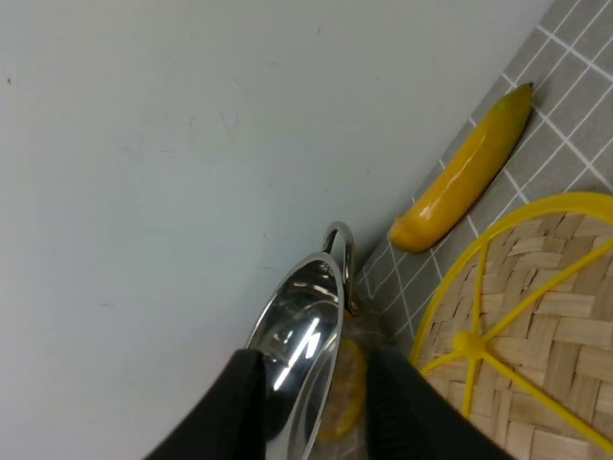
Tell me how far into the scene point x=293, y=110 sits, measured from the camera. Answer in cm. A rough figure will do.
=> Maybe 55 centimeters.
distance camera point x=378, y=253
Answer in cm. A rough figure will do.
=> Roughly 61 centimeters.
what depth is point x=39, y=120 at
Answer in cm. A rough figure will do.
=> It's roughly 54 centimeters from the lens.
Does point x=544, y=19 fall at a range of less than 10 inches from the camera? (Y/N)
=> N
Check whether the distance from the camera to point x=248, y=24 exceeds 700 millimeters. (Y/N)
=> N
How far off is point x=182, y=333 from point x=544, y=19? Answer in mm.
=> 498 millimeters or so.
